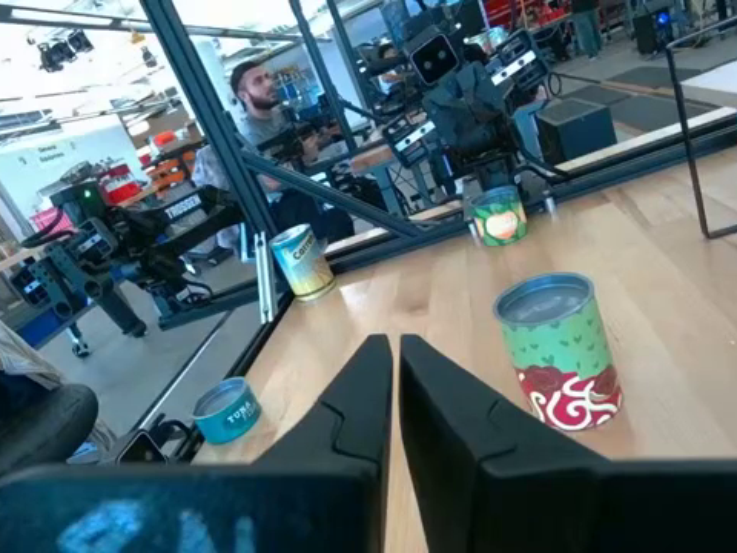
Drawing a vertical line through the yellow-green can at <298, 251>, how many of the green can at <547, 312> and the yellow-green can at <298, 251> lie strictly to its right in the picture: one or none? one
Sweeping a sheet leftward across the whole view, which ends up covered first: the green can at <547, 312> or the yellow-green can at <298, 251>? the green can
If the yellow-green can at <298, 251> and the green can at <547, 312> were towed in a line straight toward the camera, would the green can at <547, 312> be in front? yes
